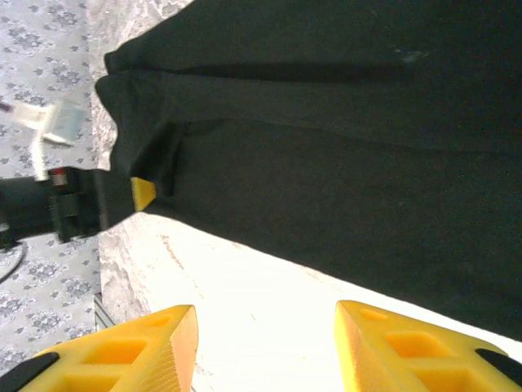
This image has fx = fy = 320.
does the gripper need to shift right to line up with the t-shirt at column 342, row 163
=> Yes.
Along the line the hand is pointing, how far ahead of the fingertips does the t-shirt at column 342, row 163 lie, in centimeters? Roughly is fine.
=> 13 centimeters.
